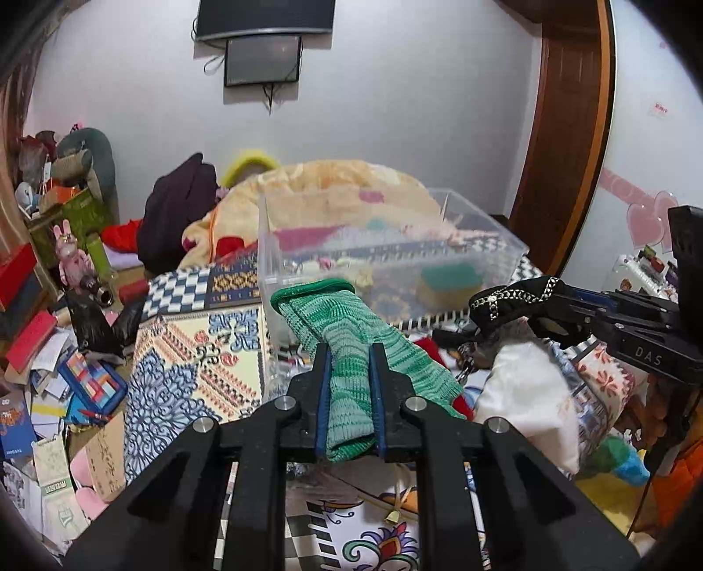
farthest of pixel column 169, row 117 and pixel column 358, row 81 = pixel column 358, row 81
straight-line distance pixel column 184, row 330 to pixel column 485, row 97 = 221.5cm
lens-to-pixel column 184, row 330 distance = 22.4cm
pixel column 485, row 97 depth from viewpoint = 146.8cm
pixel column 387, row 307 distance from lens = 22.8cm
